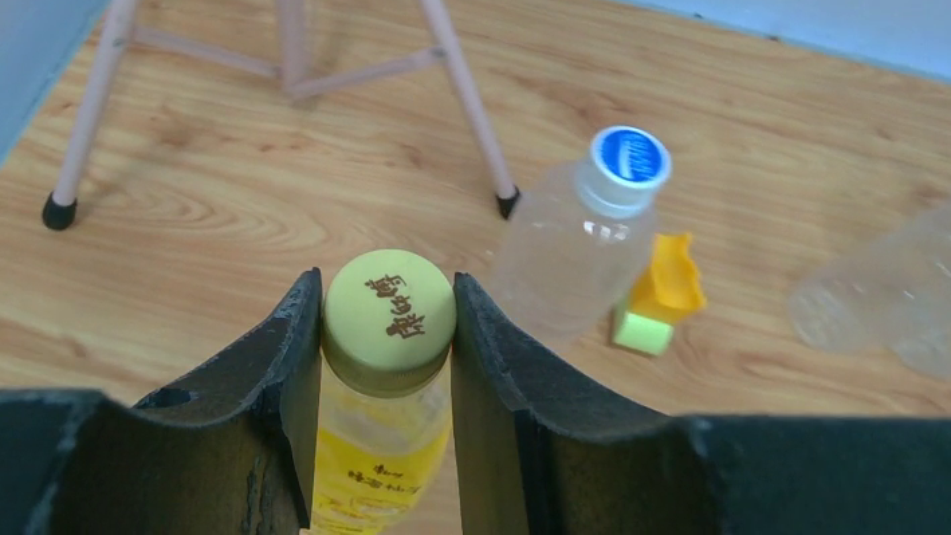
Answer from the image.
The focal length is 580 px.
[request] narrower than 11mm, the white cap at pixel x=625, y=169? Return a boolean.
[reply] false
